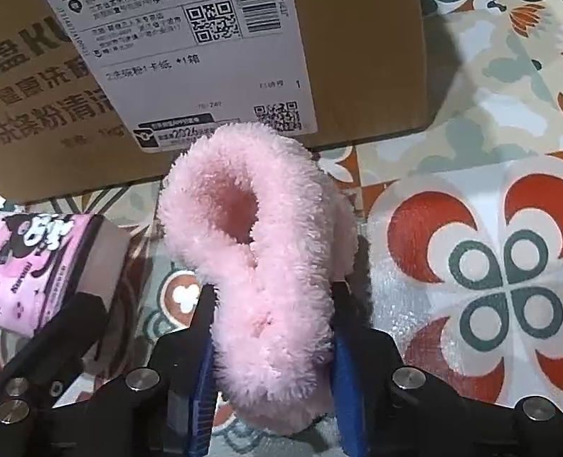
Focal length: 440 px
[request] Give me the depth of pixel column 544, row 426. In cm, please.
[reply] Its depth is about 7 cm.
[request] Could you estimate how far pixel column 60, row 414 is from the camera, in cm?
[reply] I'd estimate 8 cm.
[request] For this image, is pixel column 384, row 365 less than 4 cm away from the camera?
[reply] no
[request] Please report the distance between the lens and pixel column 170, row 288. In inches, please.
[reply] It's about 7 in away.
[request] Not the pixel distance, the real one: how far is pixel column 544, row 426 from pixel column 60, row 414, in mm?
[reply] Straight line: 94 mm.
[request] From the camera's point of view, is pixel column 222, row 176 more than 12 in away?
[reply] no
